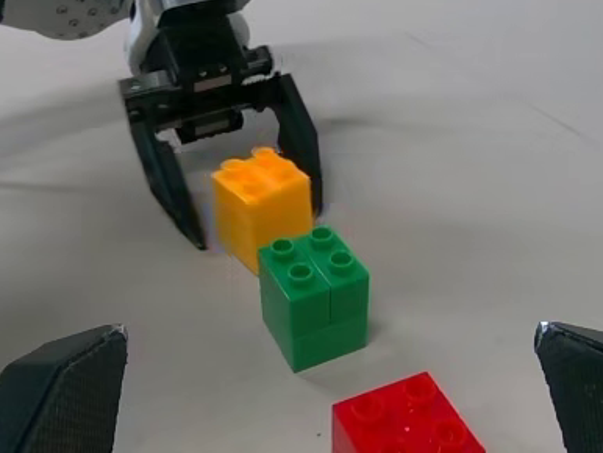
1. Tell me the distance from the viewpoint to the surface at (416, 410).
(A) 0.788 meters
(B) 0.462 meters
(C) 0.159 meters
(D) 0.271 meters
(C) 0.159 meters
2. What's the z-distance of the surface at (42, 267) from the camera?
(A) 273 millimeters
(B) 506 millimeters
(A) 273 millimeters
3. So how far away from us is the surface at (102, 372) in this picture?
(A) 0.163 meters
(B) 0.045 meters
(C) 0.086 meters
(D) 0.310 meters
(C) 0.086 meters
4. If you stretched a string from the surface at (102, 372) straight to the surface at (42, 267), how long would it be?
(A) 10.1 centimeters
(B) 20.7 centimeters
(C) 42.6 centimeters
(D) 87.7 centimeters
(B) 20.7 centimeters
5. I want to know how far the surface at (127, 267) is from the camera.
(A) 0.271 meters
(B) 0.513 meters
(A) 0.271 meters
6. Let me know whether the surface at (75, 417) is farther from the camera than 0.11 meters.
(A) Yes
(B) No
(B) No
